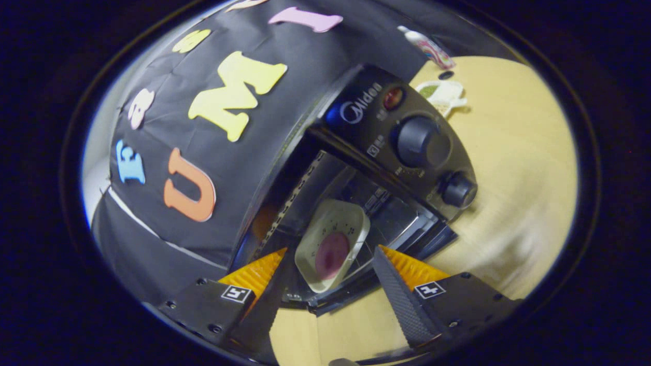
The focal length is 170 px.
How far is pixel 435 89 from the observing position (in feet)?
0.83

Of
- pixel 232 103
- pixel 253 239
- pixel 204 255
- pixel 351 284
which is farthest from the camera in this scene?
pixel 204 255

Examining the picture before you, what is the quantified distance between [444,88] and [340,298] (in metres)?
0.50

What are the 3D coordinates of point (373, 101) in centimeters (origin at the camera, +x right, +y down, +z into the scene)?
(2.7, -5.2, 8.0)

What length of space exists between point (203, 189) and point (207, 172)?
8.1 cm

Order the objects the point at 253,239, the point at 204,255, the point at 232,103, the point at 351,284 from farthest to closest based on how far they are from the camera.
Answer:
the point at 204,255 → the point at 232,103 → the point at 351,284 → the point at 253,239

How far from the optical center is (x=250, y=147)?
0.51 meters

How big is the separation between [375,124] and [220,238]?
812 millimetres

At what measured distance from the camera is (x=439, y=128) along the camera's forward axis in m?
0.08

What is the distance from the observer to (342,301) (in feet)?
0.66

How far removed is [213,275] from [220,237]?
34.8cm

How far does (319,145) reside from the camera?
0.290 feet

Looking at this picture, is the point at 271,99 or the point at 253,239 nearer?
the point at 253,239

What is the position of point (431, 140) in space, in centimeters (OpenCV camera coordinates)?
(6.2, -2.9, 8.0)

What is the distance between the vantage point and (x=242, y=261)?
11.6cm

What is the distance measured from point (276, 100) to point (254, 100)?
77 mm

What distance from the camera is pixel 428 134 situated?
3.11 inches

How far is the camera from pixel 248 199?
57.6cm

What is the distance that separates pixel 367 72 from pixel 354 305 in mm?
317

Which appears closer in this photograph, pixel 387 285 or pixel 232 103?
pixel 387 285

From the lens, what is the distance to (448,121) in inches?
8.61

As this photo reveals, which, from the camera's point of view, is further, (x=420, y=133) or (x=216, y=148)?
(x=216, y=148)

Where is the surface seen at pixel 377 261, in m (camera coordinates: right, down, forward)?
(0.047, 0.080, 0.128)
